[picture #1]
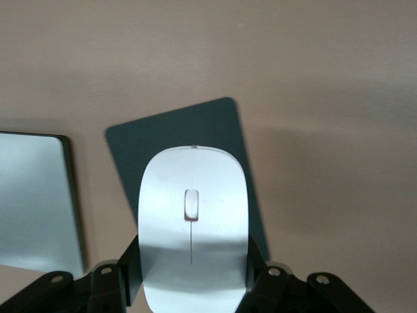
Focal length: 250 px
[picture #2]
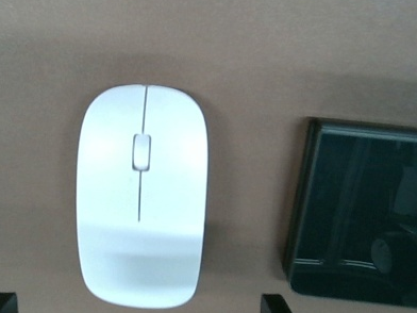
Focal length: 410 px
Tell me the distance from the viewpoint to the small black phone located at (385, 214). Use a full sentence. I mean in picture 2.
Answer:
The image puts the small black phone located at (385, 214) at a depth of 187 mm.
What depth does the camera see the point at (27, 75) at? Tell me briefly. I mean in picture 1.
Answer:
The point at (27, 75) sits 298 mm from the camera.
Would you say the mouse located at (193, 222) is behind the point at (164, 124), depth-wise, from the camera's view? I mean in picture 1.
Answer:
No
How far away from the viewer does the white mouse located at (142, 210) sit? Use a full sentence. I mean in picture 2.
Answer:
By my estimate, the white mouse located at (142, 210) is 173 mm from the camera.
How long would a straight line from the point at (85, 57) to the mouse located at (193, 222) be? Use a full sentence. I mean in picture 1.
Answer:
distance from the point at (85, 57) to the mouse located at (193, 222) is roughly 250 mm
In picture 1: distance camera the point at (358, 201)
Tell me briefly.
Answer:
The point at (358, 201) sits 267 mm from the camera.
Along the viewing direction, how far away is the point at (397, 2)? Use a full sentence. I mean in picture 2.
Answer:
By my estimate, the point at (397, 2) is 176 mm from the camera.
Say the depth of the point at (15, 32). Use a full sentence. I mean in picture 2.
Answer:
The point at (15, 32) has a depth from the camera of 174 mm.
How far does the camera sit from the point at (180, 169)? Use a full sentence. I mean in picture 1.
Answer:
Relative to the camera, the point at (180, 169) sits at a depth of 124 mm.
